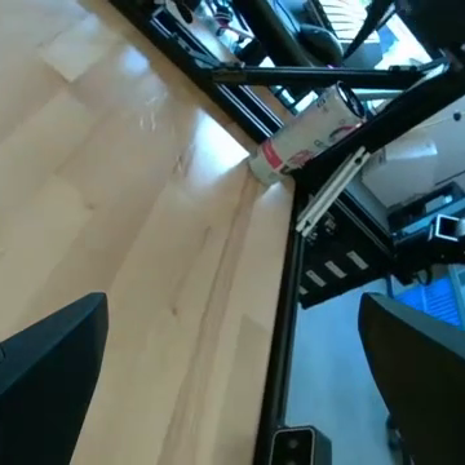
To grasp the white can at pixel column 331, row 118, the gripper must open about 55 millimeters.
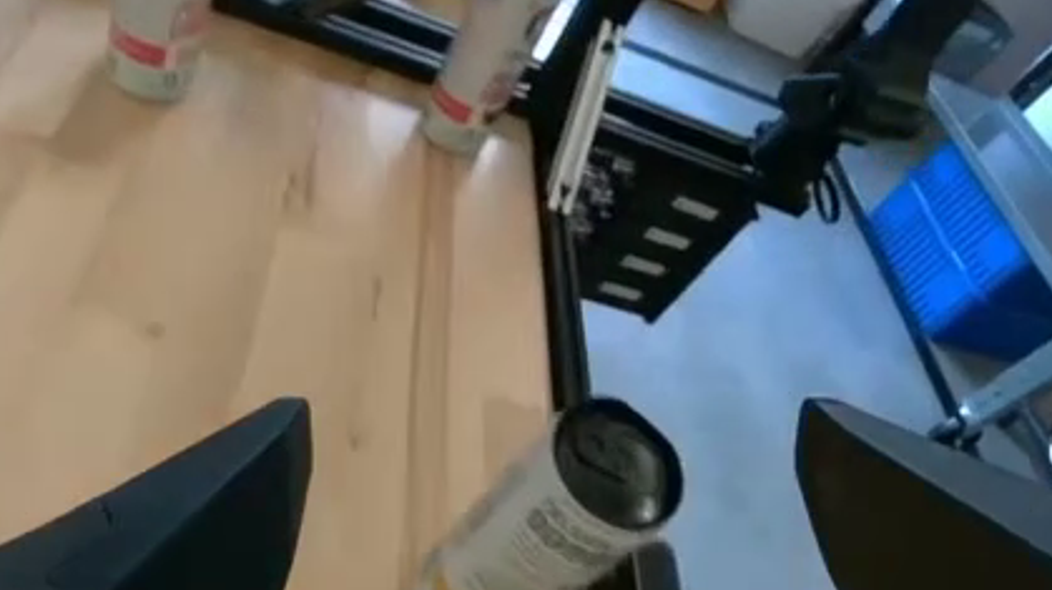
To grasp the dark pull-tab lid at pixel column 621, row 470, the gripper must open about 53 millimeters.
